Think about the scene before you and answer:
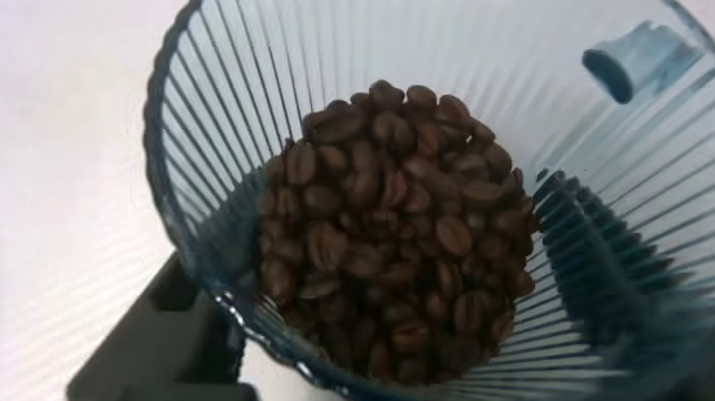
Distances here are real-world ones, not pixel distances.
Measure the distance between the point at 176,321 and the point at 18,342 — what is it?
0.346ft

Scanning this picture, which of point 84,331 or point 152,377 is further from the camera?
point 84,331

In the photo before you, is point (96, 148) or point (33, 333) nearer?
point (33, 333)

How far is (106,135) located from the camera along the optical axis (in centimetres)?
18.0

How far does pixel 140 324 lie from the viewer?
0.07 m

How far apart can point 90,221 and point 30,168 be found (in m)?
0.04

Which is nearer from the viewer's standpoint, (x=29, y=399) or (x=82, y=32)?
(x=29, y=399)

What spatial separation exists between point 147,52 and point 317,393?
17.2cm

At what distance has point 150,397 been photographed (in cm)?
6.3

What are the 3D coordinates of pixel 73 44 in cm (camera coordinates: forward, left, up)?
(20.2, 13.4, 7.4)

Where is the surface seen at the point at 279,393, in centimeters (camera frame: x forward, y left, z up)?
(13.8, 2.6, -6.3)

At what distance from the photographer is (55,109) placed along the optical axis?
0.18 m

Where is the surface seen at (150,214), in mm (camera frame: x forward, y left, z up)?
(165, 80, -5)

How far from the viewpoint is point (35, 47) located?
200 millimetres

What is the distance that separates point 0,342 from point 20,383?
0.02 meters

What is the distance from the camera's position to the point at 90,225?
0.16m

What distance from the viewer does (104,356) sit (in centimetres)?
6.9

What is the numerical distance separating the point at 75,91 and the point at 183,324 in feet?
0.54

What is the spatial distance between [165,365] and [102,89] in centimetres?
16.6

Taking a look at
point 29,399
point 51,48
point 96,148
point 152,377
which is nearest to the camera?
point 152,377

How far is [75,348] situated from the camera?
141 millimetres

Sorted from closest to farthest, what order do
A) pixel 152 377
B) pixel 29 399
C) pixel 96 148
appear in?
1. pixel 152 377
2. pixel 29 399
3. pixel 96 148

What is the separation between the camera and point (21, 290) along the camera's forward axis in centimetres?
14.9
